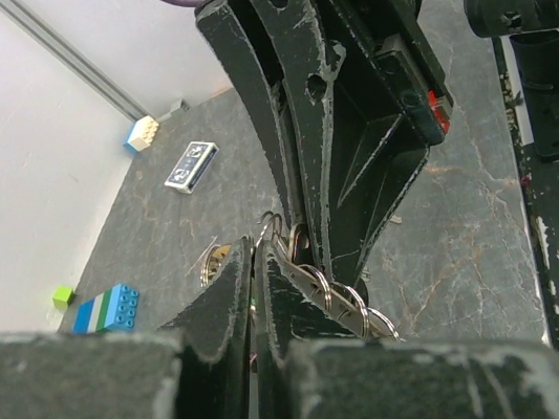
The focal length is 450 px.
Q1. From where this photo was taken, how far away is the spot at <177, 148>, in inches?
A1. 33.2 inches.

Q2. Note to self: check how much farther the spot at <475, 139> is from the camera than the spot at <99, 346>. Measure in inches.
A2. 16.3 inches.

Q3. hey which is further back, the spot at <492, 86> or the spot at <102, 46>
A3. The spot at <102, 46>.

Q4. Give me the depth of the spot at <171, 137>. Measure in inches.
A4. 34.9 inches.

Q5. what is distance of the spot at <66, 251> to the camera
Measure in inches.
A5. 31.8 inches.

